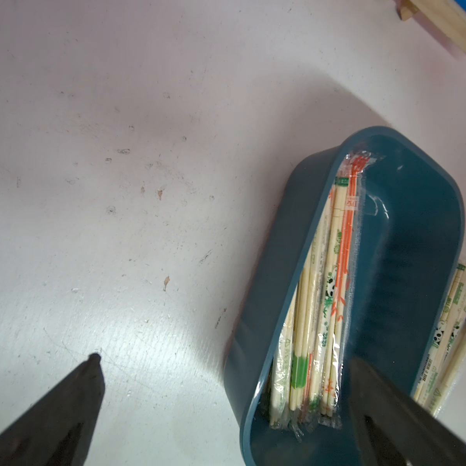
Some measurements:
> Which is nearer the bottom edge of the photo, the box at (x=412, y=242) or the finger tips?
the finger tips
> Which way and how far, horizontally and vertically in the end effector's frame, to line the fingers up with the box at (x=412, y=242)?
0.190 m to the right / 0.039 m down
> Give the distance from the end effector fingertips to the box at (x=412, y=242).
0.254 m
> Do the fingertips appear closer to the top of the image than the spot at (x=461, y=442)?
yes
